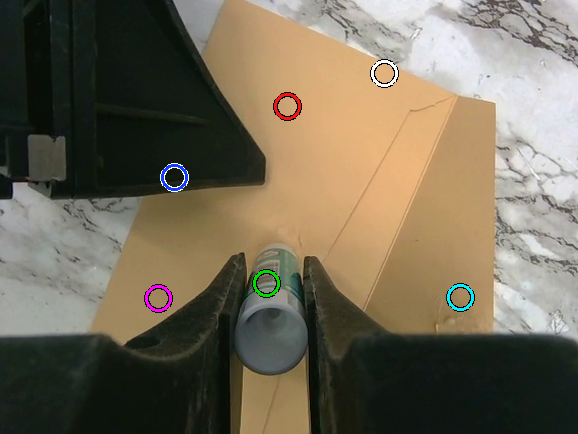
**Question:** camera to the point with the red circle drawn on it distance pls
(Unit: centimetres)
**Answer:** Somewhere near 17.5 cm.

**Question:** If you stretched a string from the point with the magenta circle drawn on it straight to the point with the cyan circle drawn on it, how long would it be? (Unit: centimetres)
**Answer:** Roughly 13.7 cm.

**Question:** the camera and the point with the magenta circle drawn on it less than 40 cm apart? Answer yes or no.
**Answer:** Yes.

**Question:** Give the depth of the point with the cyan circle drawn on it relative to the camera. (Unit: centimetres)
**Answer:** I'd say 18.1 cm.

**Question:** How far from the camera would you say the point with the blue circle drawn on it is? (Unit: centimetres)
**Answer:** Roughly 13.5 cm.

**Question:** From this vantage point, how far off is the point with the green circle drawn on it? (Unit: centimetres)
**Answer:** The point with the green circle drawn on it sits about 12.0 cm away.

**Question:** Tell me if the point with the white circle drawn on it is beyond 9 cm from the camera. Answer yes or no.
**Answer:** Yes.

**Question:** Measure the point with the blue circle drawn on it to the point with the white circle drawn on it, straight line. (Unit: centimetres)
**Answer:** ~10.3 cm

